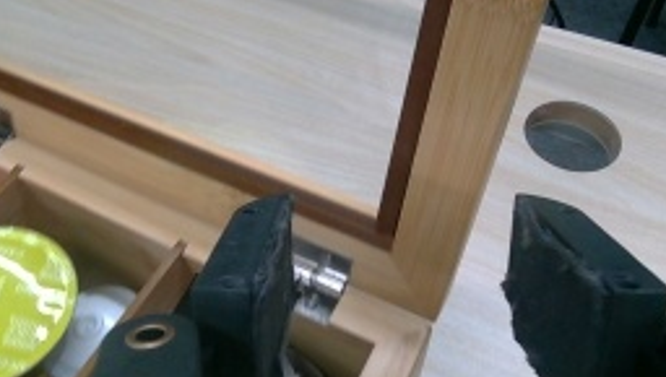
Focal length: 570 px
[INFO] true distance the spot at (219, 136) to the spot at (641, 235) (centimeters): 21
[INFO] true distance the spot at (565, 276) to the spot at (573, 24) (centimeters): 143
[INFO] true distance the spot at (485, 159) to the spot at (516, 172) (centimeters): 16
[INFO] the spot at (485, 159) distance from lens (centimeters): 13
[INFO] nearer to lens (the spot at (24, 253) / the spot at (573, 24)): spot at (24, 253)
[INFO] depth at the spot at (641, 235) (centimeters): 26
